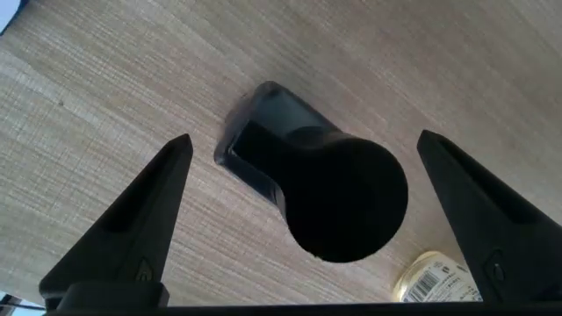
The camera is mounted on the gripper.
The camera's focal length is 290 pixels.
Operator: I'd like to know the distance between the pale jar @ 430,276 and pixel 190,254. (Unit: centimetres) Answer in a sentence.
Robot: The real-world distance between the pale jar @ 430,276 and pixel 190,254 is approximately 18.8cm.
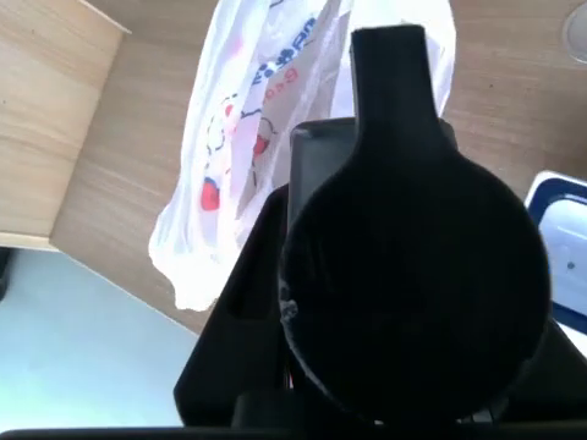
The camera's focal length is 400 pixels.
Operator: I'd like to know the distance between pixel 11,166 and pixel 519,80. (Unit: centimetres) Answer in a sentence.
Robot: The real-world distance between pixel 11,166 and pixel 519,80 is approximately 60.6cm.
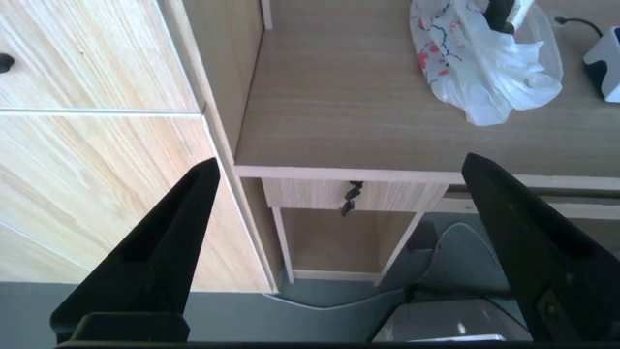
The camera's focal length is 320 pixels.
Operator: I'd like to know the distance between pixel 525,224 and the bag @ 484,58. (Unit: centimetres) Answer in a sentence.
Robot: The real-world distance between pixel 525,224 and the bag @ 484,58 is approximately 40.3cm.
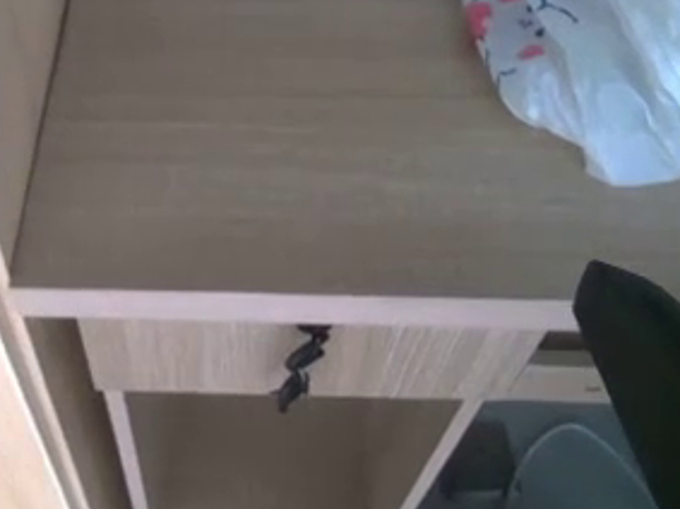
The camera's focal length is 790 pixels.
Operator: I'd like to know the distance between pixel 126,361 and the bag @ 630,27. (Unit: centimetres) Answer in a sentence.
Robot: The real-world distance between pixel 126,361 and the bag @ 630,27 is approximately 34.5cm.
